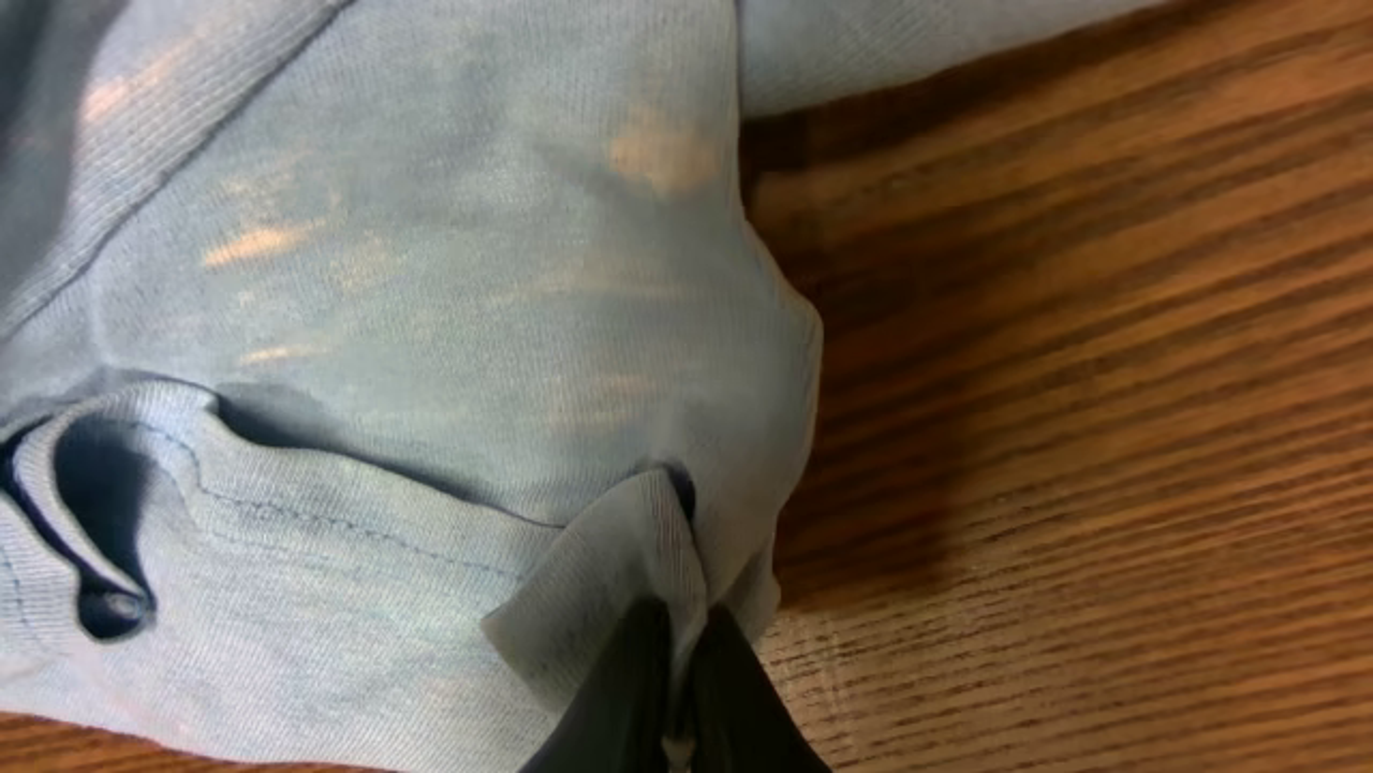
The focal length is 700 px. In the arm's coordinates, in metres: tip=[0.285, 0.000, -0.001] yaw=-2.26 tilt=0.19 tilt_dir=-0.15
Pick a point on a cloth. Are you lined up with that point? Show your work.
Cloth: at (412, 331)
Spot straight below the gripper: (683, 611)
Error right in the image ≈ -0.036 m
Error up in the image ≈ 0.042 m
Image right, in the arm's axes = (cos(yaw), sin(yaw)) = (cos(-2.26), sin(-2.26)) = (-0.636, -0.772)
Image up, in the arm's axes = (-sin(yaw), cos(yaw)) = (0.772, -0.636)
Move = error right × image right + error up × image up = -0.036 × (-0.636, -0.772) + 0.042 × (0.772, -0.636) = (0.055, 0.001) m
New position = tip + move = (0.285, 0.000) + (0.055, 0.001) = (0.340, 0.001) m
Distance to move = √(0.055² + 0.001²) = 0.055 m
Lined up (within 0.02 m)? 0.055 ≥ 0.02, so no
